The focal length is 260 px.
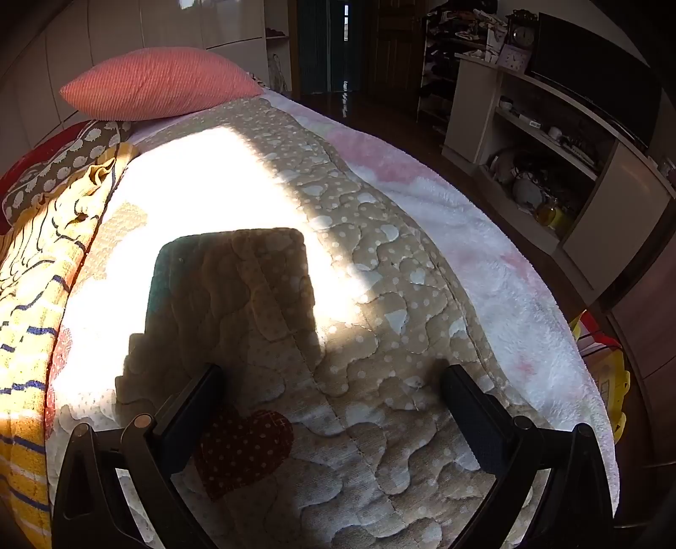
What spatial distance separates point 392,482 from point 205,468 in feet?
0.232

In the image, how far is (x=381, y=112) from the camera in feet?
5.996

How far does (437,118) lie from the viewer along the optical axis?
1455mm

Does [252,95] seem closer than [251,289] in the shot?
No

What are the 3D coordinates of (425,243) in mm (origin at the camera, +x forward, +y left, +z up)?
(135, -50, 26)

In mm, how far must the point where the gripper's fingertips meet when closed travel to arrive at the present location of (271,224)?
84

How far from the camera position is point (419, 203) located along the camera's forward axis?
0.167 meters

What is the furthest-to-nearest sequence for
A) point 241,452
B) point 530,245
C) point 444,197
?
1. point 530,245
2. point 444,197
3. point 241,452

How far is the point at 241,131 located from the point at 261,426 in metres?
0.281

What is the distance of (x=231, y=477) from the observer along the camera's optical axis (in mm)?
72

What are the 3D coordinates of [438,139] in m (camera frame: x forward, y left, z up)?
(1.494, -0.738, 1.064)

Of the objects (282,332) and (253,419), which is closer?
(253,419)

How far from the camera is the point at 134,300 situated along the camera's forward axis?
0.119 m

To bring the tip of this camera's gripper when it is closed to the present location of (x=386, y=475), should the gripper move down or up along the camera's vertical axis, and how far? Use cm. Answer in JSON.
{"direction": "down", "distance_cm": 3.1}

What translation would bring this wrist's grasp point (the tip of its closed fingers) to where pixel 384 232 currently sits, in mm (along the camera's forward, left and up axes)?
(10, -27, 69)

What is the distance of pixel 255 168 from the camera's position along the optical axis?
17.9cm

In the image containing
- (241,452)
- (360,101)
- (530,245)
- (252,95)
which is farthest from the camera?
(360,101)

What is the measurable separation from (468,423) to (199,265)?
0.147m

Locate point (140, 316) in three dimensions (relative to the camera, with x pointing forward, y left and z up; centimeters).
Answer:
(11.3, 10.5, -1.4)

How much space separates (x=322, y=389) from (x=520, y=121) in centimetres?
125.8

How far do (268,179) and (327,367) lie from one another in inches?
5.34

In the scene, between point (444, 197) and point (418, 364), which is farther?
point (444, 197)

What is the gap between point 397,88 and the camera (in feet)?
5.777

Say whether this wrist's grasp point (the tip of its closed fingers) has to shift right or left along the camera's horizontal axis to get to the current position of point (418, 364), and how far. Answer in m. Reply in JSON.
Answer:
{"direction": "right", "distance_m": 0.034}

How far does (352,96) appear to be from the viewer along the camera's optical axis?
217.8cm

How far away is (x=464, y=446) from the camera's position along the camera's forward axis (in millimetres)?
81

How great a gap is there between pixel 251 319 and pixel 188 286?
0.045m
